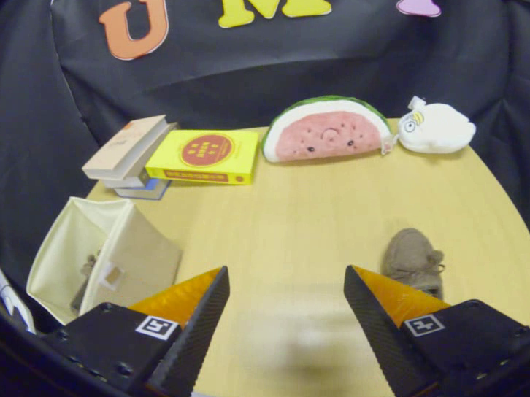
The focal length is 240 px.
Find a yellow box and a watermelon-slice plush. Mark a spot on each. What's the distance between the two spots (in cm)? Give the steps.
Yellow box: at (206, 156), depth ~ 54.0 cm
Watermelon-slice plush: at (330, 127), depth ~ 50.8 cm
Difference in the image plane ~ 29.7 cm
Depth difference = 54.0 - 50.8 = 3.2 cm
Distance = sqrt(difference in the image plane**2 + depth difference**2) = sqrt(29.7**2 + 3.2**2) = 29.9 cm
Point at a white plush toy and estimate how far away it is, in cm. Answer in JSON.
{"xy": [434, 128], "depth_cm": 47.1}
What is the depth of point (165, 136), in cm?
62.1
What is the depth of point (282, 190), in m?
0.51
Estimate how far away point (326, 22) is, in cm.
60.6
